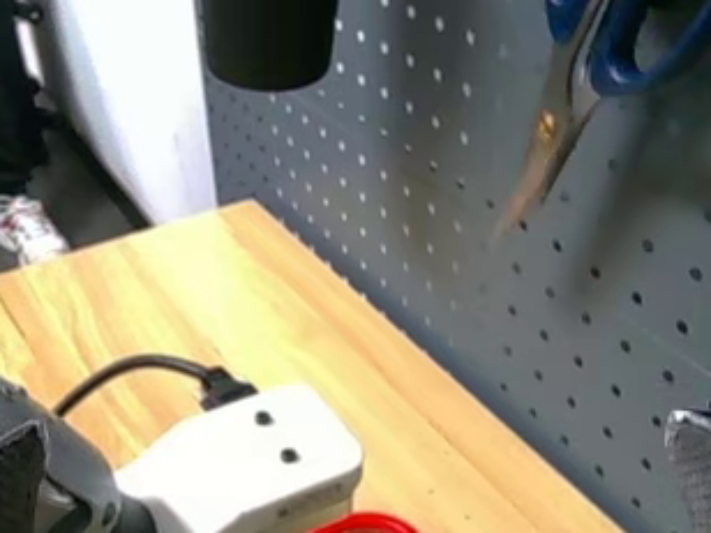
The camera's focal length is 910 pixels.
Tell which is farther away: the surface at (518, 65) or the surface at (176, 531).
the surface at (518, 65)
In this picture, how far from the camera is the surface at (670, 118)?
about 34.6 cm
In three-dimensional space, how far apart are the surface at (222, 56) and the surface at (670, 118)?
about 20.9 cm
